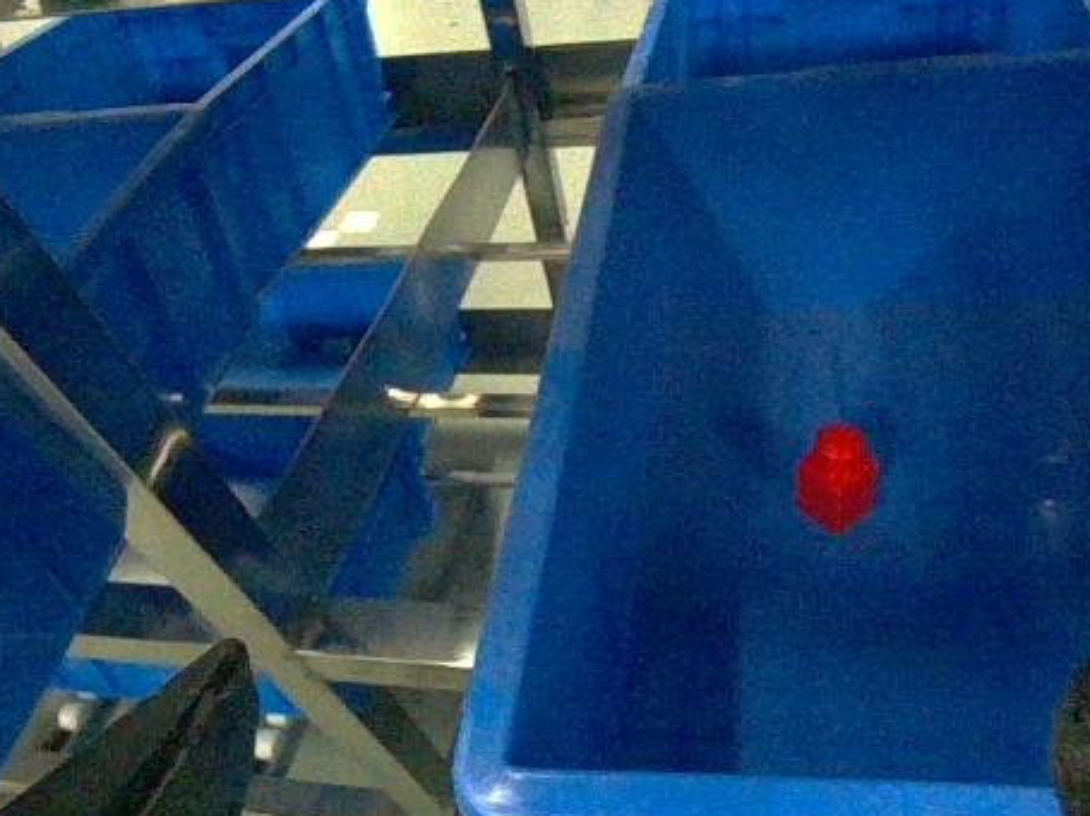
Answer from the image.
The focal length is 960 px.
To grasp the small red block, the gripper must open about 0.051 m.
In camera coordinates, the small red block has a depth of 0.514 m.
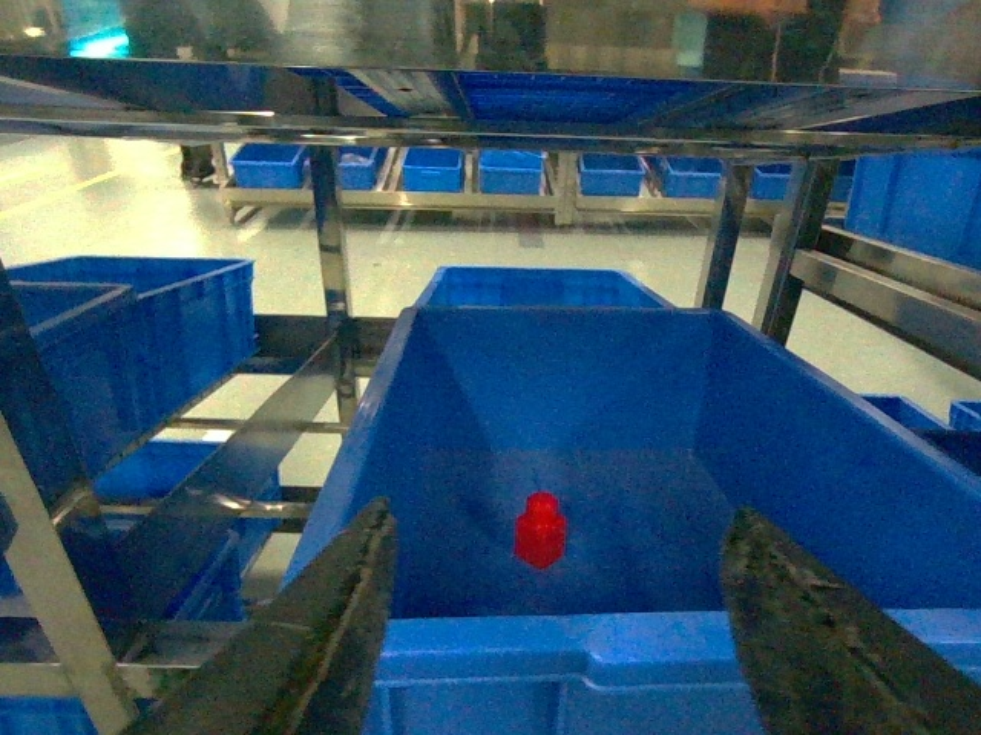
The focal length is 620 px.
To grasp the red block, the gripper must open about 0.042 m.
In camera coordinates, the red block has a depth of 0.498 m.
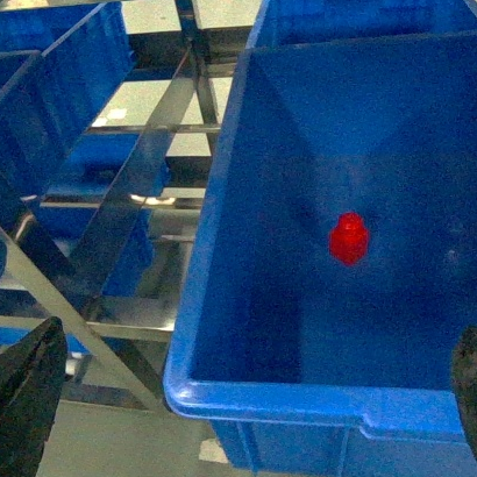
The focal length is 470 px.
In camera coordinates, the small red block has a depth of 0.514 m.
